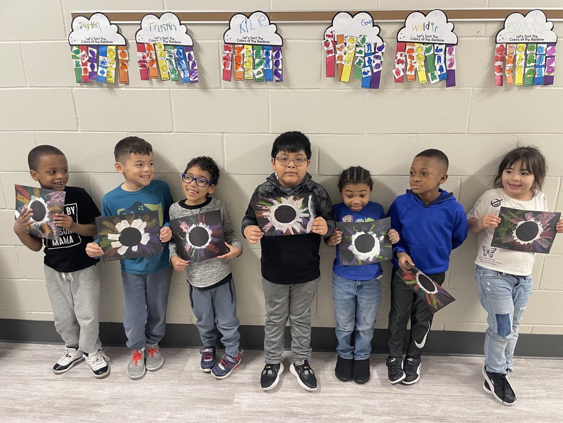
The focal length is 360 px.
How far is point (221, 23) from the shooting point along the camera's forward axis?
1700mm

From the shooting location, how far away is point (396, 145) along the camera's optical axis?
1828 millimetres

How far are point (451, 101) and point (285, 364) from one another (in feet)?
5.45

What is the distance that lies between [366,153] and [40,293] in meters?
2.11

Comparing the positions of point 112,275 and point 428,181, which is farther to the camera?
point 112,275

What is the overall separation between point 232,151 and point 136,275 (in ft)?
2.73

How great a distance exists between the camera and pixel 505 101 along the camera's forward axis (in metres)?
1.74

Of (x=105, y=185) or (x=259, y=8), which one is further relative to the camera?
(x=105, y=185)

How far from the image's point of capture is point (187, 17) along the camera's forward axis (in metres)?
1.69

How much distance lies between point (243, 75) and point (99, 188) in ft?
3.29

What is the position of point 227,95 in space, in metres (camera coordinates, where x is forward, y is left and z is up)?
(1.79, 0.27, 0.58)

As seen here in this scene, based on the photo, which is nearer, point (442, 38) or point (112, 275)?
point (442, 38)

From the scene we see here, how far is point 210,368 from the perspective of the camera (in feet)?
6.66

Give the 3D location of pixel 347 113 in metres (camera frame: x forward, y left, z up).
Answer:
(1.79, -0.33, 0.49)

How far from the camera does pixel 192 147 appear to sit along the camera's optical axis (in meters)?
1.88

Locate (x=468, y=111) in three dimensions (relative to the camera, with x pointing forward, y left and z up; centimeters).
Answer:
(176, -92, 49)

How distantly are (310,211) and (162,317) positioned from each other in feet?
3.50

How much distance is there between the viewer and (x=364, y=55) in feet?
5.58

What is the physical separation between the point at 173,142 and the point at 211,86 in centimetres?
35

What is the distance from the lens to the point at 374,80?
5.68 ft

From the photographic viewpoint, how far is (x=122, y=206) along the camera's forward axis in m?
1.85
